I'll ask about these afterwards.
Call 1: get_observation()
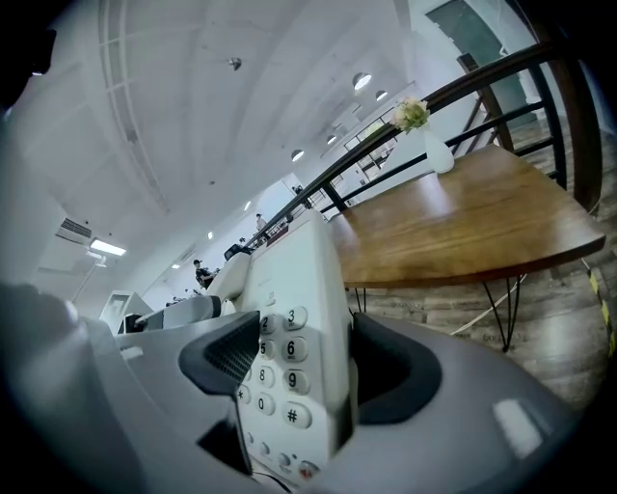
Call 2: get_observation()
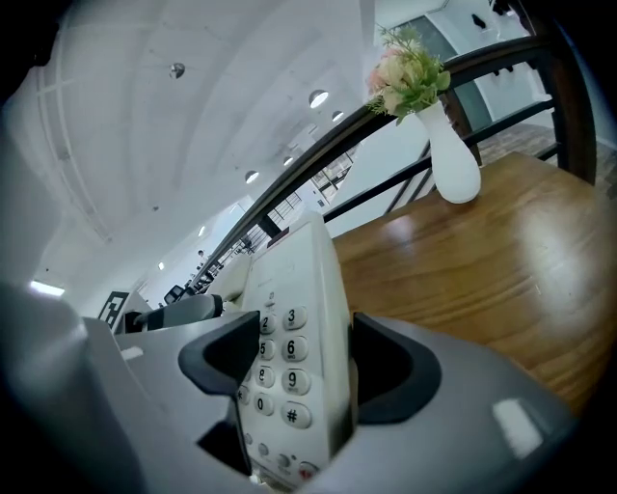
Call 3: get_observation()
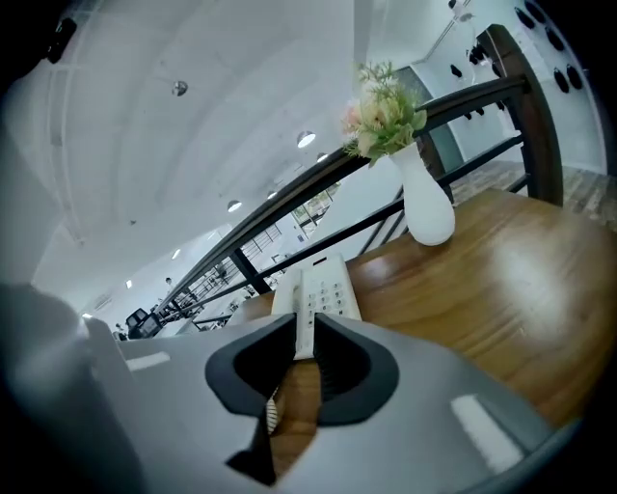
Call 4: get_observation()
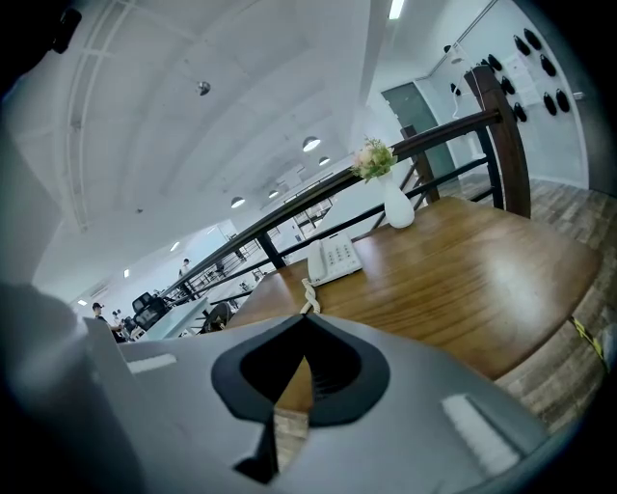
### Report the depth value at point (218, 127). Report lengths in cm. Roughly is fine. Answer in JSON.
{"result_cm": 276}

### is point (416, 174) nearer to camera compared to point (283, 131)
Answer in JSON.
{"result": true}

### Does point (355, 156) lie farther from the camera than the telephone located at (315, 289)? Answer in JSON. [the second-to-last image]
{"result": true}

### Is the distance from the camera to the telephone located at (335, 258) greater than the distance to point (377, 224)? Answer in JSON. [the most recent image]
{"result": false}

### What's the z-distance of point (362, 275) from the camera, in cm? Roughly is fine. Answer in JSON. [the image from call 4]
{"result_cm": 42}

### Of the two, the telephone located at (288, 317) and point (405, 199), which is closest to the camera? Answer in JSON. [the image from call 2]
{"result": "telephone located at (288, 317)"}

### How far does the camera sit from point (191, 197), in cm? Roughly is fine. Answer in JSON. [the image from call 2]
{"result_cm": 389}

